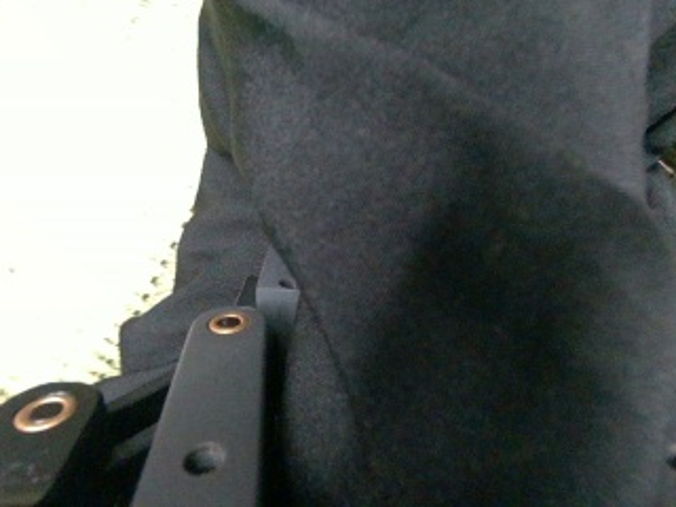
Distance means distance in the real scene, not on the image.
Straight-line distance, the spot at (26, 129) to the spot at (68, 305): 95 mm.
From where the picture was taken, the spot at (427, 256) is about 64 mm away.
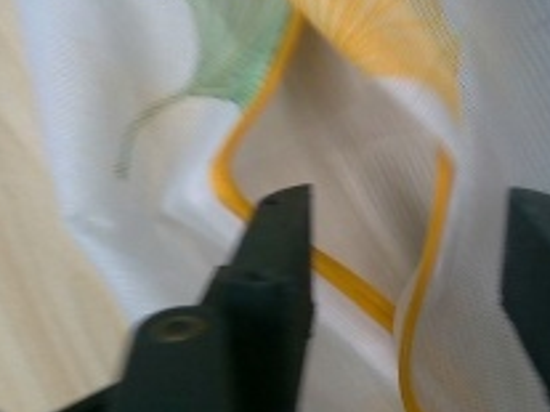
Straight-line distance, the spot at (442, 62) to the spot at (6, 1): 118 mm.
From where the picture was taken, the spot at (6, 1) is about 161 mm away.
